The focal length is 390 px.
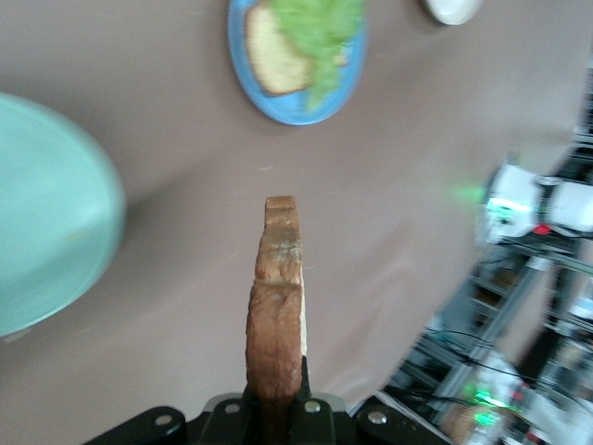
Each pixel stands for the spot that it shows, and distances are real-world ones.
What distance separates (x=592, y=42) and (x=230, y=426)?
158.0cm

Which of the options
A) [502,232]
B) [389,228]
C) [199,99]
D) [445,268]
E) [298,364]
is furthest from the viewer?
[502,232]

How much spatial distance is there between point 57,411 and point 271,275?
0.418 metres

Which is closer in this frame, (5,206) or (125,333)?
(5,206)

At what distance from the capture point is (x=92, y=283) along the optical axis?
38.4cm

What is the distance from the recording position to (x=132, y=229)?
411 mm

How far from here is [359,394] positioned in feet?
2.811

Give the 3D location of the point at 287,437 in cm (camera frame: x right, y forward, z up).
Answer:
(-0.3, 12.0, -6.8)

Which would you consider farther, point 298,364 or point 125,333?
point 125,333

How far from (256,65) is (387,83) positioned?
26.4 centimetres

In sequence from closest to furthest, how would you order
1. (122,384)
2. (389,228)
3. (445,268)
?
(122,384), (389,228), (445,268)

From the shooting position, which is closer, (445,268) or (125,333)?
(125,333)

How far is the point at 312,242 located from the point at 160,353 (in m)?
0.266

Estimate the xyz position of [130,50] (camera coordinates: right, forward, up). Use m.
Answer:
(-0.154, 0.363, 0.159)

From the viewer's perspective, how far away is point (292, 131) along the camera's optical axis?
0.517 meters

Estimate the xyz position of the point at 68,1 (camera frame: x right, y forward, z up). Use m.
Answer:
(-0.187, 0.323, 0.181)

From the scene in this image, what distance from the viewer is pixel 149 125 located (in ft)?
1.290

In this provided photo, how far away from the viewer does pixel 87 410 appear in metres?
0.433

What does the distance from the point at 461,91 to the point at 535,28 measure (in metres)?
0.337

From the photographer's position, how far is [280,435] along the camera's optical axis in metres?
0.120

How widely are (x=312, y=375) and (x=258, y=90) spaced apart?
1.685 feet

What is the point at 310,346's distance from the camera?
2.228ft

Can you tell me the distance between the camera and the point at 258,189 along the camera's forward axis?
1.659 ft
